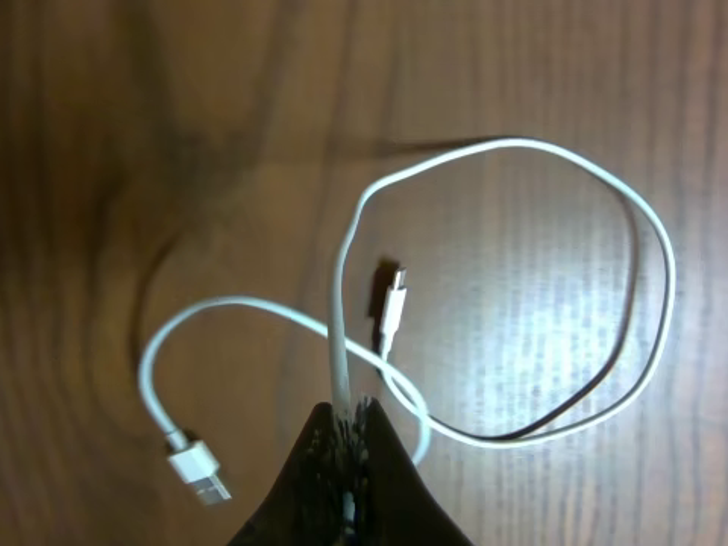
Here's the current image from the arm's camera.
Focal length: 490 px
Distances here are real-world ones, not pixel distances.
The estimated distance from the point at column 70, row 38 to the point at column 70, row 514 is 179 millimeters.
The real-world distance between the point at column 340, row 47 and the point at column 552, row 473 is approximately 183 millimeters.
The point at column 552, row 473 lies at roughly 204 millimeters from the camera.
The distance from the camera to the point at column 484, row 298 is 187 millimeters.
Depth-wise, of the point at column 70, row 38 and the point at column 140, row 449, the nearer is the point at column 70, row 38.
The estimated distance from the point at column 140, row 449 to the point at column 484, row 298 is 145 millimeters.
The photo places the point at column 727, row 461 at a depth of 211 millimeters.
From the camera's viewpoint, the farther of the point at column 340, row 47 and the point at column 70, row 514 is the point at column 70, row 514.
